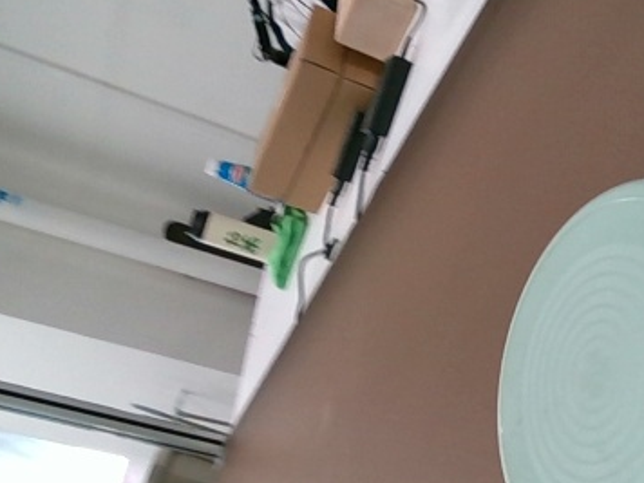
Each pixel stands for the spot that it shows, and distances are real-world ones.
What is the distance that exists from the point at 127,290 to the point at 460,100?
259.8cm

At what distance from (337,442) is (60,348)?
2.491m

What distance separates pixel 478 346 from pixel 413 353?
0.119 m

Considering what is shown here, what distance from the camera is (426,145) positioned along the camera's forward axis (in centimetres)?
73.1

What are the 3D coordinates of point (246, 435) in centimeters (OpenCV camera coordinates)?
(-12.6, 33.1, 120.2)

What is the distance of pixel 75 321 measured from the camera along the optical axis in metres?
2.908

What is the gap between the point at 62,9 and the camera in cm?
272.1

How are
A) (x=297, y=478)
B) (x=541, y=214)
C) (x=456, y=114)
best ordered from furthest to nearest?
(x=297, y=478), (x=456, y=114), (x=541, y=214)

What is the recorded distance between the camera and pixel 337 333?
83.0 cm

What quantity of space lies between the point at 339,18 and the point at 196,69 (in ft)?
5.927

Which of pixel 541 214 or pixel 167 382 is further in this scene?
pixel 167 382

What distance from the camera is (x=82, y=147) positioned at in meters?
3.062

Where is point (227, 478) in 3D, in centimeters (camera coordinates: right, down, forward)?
(-16.8, 42.6, 126.3)

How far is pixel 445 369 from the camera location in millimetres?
492

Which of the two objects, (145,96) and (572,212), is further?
(145,96)

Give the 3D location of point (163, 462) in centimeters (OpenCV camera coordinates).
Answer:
(-34.1, 48.2, 154.8)

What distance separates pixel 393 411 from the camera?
1.863ft

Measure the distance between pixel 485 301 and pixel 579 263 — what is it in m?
0.150

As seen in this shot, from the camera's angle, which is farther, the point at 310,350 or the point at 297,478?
the point at 310,350

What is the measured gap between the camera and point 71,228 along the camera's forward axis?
9.978 ft

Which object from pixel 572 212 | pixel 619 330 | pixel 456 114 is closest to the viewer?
pixel 619 330

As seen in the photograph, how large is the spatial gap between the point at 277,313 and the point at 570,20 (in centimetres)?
92.4

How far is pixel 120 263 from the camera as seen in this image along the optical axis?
123.16 inches
